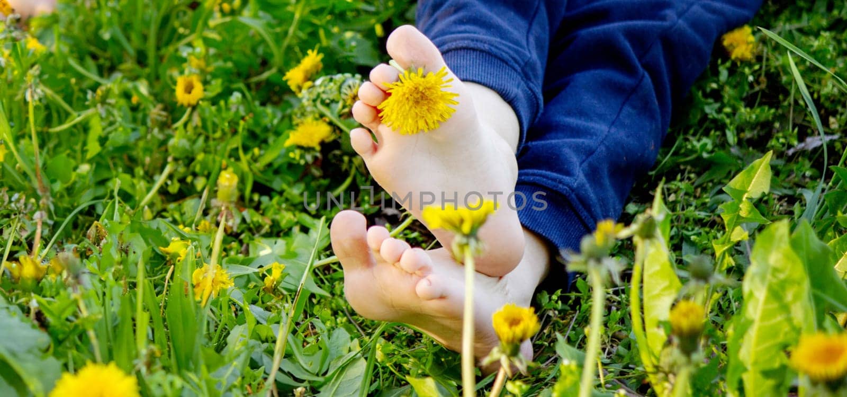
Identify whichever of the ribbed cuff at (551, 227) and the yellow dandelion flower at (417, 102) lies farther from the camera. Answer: ribbed cuff
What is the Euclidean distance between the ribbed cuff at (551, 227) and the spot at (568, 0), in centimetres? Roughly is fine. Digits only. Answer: 22
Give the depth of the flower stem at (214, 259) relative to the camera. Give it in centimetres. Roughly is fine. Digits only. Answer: 51
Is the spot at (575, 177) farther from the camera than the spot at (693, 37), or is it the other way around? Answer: spot at (693, 37)
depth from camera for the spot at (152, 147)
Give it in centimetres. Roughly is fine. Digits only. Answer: 75
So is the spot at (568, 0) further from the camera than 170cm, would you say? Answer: No
